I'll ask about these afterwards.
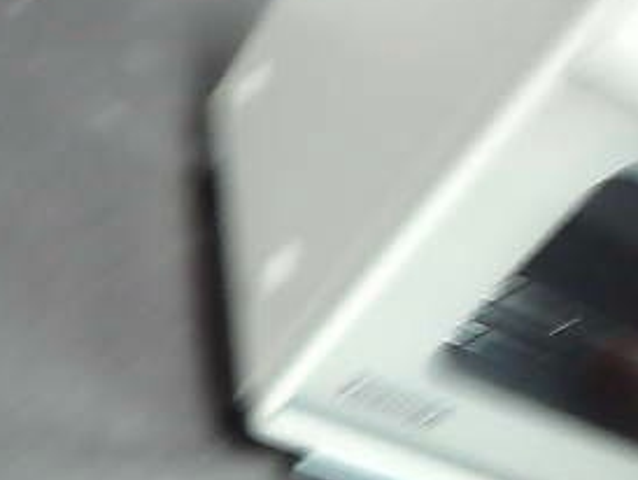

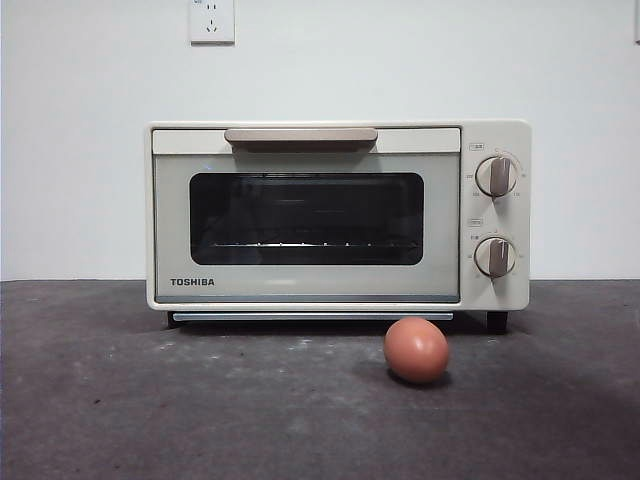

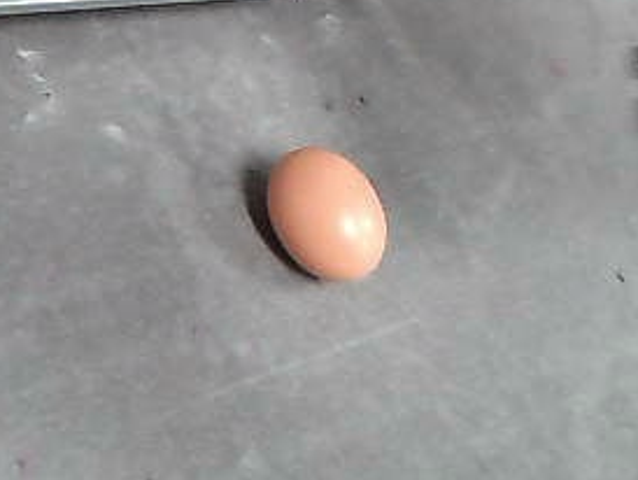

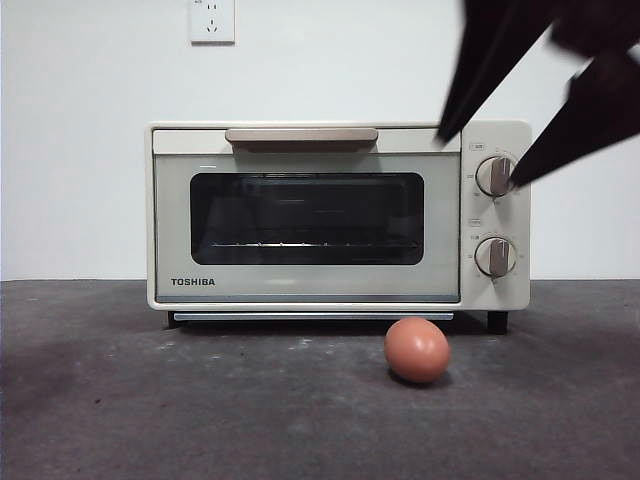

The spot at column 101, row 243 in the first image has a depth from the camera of forty-two centimetres.
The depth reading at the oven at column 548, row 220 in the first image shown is thirty-one centimetres.
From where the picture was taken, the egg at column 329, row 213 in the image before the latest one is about forty-three centimetres away.
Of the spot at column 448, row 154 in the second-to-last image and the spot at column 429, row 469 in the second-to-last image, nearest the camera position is the spot at column 429, row 469 in the second-to-last image.
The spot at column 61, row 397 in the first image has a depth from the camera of thirty-four centimetres.
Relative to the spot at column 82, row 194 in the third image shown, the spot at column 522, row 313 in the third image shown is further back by eleven centimetres.
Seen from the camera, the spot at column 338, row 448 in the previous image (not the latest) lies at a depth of forty-one centimetres.
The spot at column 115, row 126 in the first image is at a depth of fifty centimetres.
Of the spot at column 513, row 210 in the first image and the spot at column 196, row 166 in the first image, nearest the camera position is the spot at column 513, row 210 in the first image.
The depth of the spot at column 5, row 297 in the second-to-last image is thirty-six centimetres.
